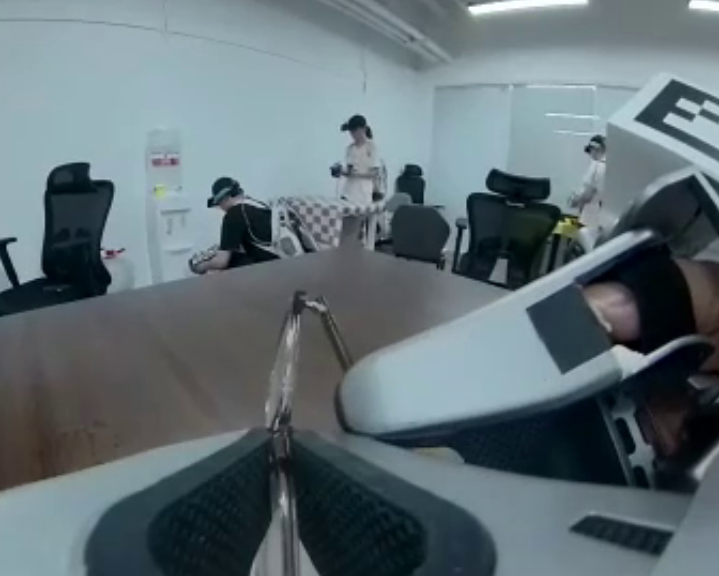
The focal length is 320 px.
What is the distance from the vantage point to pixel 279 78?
2.601 meters

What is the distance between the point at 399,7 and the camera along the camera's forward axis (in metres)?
3.309

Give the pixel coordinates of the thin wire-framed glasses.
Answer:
[285,352]

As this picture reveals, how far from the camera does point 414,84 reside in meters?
4.301

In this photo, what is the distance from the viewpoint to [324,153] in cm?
324.7

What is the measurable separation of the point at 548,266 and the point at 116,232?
13.414ft

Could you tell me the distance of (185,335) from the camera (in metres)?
0.492

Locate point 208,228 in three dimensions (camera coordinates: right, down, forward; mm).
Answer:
(-1242, -503, 2460)

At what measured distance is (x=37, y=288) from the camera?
3.813 feet

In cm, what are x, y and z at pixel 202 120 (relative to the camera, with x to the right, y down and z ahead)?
(-119.1, -133.7, 215.3)

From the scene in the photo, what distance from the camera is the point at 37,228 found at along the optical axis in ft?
4.671

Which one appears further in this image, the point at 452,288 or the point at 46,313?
the point at 452,288

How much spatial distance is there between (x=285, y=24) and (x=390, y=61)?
1.749m

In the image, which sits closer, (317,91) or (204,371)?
(204,371)

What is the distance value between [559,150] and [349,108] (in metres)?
2.644

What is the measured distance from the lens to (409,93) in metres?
4.241

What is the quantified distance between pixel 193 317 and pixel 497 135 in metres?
4.638

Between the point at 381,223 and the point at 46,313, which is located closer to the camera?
the point at 46,313
